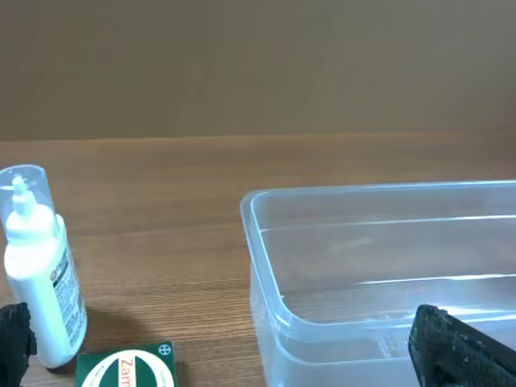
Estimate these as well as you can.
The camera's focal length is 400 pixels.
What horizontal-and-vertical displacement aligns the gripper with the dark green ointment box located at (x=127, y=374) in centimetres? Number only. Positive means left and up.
+5.9, -13.8
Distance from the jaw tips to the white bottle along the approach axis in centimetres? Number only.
11.6
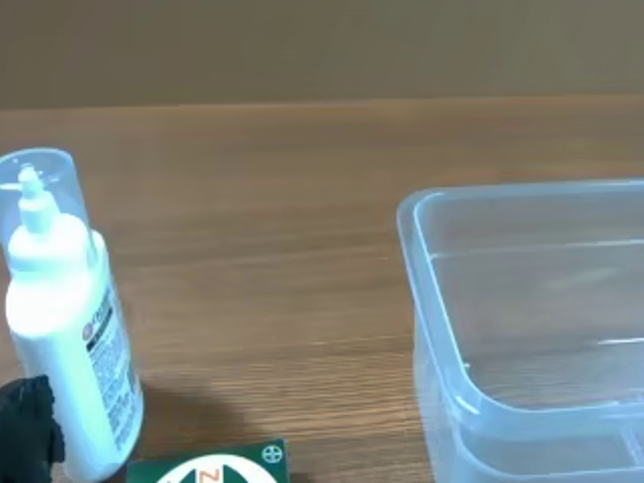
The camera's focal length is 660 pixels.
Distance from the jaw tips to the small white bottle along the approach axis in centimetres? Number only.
11.2
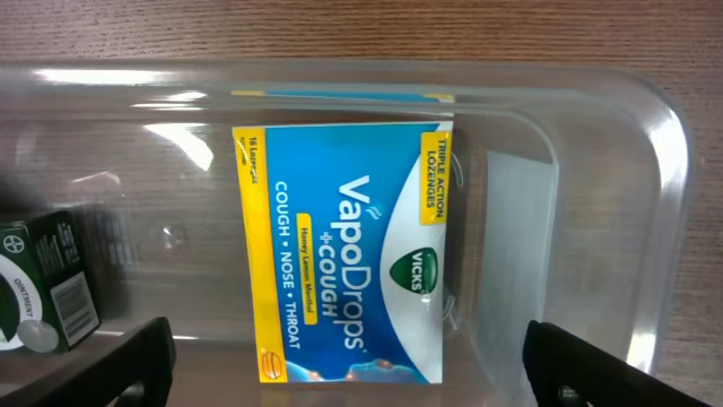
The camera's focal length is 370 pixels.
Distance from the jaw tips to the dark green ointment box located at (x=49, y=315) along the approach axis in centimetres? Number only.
5.5
